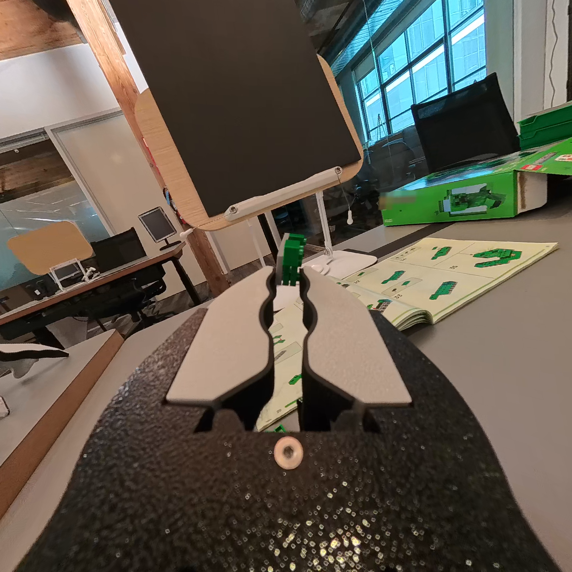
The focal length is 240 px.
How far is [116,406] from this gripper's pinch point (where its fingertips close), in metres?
0.10

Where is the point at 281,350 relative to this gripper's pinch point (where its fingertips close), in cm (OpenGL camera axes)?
(-0.6, -8.5, -13.9)

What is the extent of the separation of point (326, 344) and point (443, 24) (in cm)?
590.5

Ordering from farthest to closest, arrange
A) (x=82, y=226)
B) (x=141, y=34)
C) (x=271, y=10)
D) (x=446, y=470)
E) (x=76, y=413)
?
(x=82, y=226) → (x=271, y=10) → (x=141, y=34) → (x=76, y=413) → (x=446, y=470)

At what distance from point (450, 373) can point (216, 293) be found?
249.8 cm

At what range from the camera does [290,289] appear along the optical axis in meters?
0.44

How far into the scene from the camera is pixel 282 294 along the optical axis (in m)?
0.43

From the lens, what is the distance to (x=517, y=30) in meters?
2.76

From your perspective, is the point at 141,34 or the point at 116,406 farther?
the point at 141,34

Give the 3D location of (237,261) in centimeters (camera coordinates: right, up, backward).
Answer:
(-78.6, 40.1, -391.9)

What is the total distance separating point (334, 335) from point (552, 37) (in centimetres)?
487.0

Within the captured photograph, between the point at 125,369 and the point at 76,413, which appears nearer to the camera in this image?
the point at 76,413

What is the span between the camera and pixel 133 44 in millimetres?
361

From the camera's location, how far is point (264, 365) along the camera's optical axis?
72 mm

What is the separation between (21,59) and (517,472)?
4654 mm

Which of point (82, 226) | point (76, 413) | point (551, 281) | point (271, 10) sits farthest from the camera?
point (82, 226)

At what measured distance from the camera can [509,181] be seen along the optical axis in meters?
0.38

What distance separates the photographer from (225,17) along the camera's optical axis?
0.39 metres

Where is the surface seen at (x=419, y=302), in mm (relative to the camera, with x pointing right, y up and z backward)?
(152, -19, -273)

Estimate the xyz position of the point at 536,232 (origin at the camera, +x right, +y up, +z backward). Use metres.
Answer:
(0.347, 0.074, -0.332)

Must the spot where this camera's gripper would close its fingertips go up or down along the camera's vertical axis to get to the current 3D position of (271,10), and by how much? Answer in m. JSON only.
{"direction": "up", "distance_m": 0.457}

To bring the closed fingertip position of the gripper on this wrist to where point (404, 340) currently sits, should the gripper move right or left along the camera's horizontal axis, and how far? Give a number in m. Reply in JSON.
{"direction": "right", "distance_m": 0.040}

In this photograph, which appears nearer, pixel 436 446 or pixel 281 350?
pixel 436 446

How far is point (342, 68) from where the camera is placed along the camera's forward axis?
498.6 centimetres

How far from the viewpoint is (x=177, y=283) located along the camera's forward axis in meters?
3.74

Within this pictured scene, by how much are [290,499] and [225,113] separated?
474mm

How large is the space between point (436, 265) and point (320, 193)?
231mm
